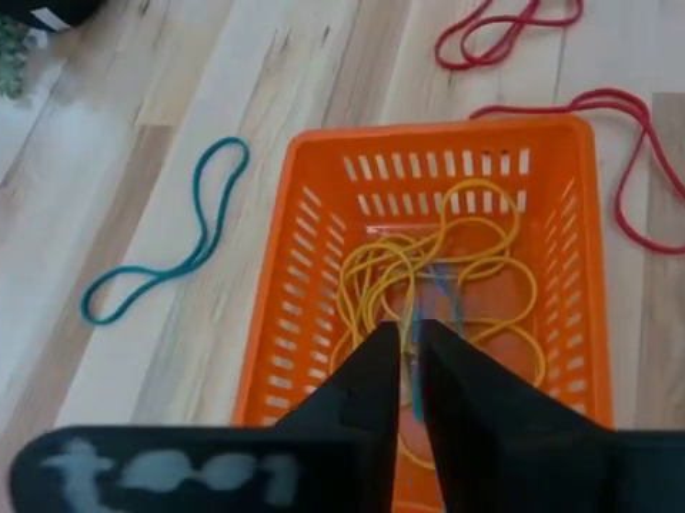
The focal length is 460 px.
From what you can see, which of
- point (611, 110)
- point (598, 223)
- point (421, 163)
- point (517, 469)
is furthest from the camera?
point (611, 110)

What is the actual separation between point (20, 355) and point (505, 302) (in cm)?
26.5

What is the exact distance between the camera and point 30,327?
0.275 metres

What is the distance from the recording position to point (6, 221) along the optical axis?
1.039ft

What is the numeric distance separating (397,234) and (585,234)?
0.091 meters

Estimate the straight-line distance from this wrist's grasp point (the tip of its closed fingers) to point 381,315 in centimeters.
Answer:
9.6

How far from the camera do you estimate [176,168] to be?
0.940ft

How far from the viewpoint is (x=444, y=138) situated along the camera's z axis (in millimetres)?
170

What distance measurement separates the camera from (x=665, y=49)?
0.215 m

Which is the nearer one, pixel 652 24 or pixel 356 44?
pixel 652 24

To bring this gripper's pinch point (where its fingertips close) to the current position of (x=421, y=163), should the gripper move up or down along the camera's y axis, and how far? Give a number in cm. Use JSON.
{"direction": "up", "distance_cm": 5.8}

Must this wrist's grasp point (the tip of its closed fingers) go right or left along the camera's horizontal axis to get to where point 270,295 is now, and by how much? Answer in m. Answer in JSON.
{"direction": "left", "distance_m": 0.042}

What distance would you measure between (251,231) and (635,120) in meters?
0.196

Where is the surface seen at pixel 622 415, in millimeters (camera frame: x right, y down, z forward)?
(106, 60, 166)

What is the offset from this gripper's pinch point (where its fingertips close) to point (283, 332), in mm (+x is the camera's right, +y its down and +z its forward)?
(-38, 8, 65)

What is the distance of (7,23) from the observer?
377 millimetres

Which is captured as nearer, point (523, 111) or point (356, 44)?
point (523, 111)

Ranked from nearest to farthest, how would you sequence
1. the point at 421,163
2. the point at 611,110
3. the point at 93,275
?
the point at 421,163
the point at 611,110
the point at 93,275

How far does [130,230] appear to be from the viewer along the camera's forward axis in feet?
0.916

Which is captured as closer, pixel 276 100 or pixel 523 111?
pixel 523 111

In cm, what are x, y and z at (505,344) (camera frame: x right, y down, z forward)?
(6.7, 3.6, 18.6)

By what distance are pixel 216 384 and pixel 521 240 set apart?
15.7cm

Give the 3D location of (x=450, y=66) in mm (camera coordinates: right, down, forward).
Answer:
(59, -104, 248)

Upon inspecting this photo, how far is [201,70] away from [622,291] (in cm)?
28.2

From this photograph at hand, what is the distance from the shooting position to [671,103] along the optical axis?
8.03 inches

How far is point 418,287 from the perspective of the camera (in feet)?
0.672

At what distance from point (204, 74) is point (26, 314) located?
0.183 m
